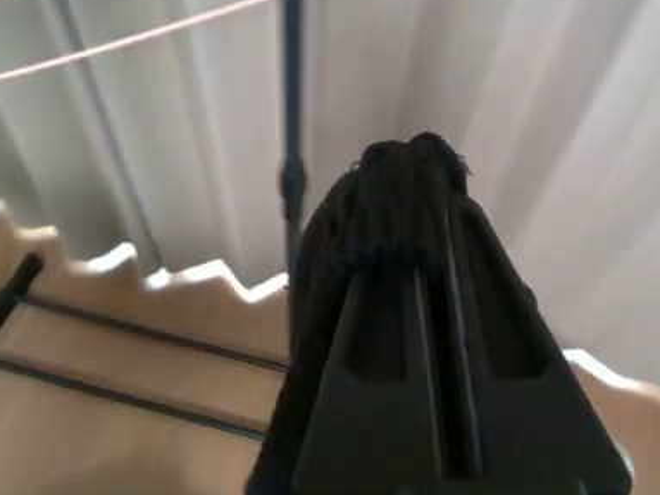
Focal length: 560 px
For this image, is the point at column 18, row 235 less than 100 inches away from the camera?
yep
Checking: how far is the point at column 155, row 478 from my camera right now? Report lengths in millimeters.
approximately 1253 millimeters
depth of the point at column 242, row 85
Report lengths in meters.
approximately 0.965 meters
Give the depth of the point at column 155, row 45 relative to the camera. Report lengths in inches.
approximately 37.1 inches
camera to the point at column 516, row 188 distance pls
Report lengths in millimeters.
approximately 977 millimeters
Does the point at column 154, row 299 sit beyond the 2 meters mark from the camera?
nope
